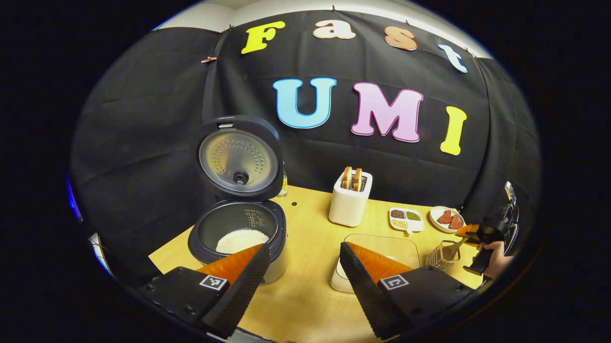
[request] What's the length of the vector from the plate at 433,216 to the wooden table at 305,288 in cm? A rough figure will do.
[reply] approximately 61 cm
[request] I'm trying to figure out if the wooden table at 305,288 or the white toaster at 350,200 is closer to the camera. Which?
[reply] the wooden table
[request] What's the depth of the plate at 433,216 in this frame in cm? A rough figure will do.
[reply] approximately 50 cm
[request] Assess if the spot at 414,129 is at a larger distance from the camera than the rice cooker at 236,225. (yes/no)
[reply] yes
[request] How much further from the lens than the spot at 230,192 is the spot at 282,125 in cm? A rough figure will do.
[reply] approximately 38 cm
[request] Does the spot at 310,242 lie beyond 23 cm of the camera? (yes/no)
[reply] yes
[request] depth from camera for the spot at 389,173
Answer in cm. A rough figure will do.
[reply] approximately 72 cm
